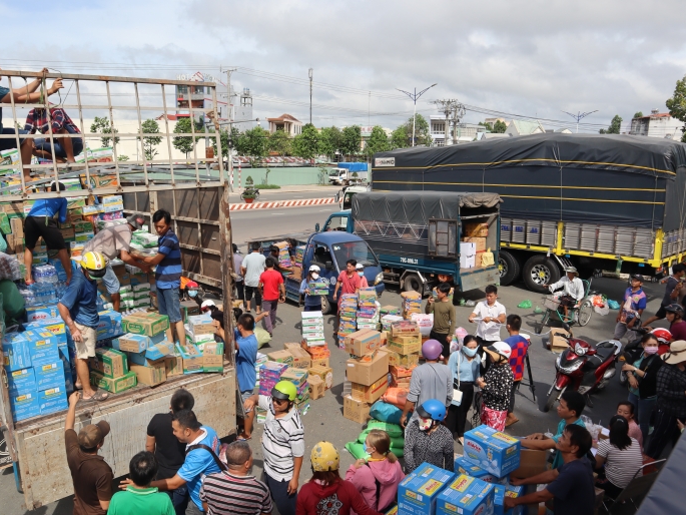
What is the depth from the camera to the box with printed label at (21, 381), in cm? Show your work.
Opposite edges: (8, 383), (35, 378)
Actual span across the view ≈ 26.4 cm
Span in the image = √((35 - 8)² + (383 - 378)²) = 27 px
Focal length ≈ 520 px
Distance = focal length · actual span / span in the image = 520 · 26.4 / 27 = 508.4 cm
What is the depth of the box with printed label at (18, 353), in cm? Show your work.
Opposite edges: (12, 332), (18, 369)
Actual span across the view ≈ 35.7 cm
Span in the image = √((18 - 12)² + (369 - 332)²) = 37 px
Distance = focal length · actual span / span in the image = 520 · 35.7 / 37 = 501.7 cm
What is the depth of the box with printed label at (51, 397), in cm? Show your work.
Opposite edges: (38, 403), (67, 395)
Actual span across the view ≈ 28.9 cm
Span in the image = √((67 - 38)² + (403 - 395)²) = 30 px
Distance = focal length · actual span / span in the image = 520 · 28.9 / 30 = 500.9 cm
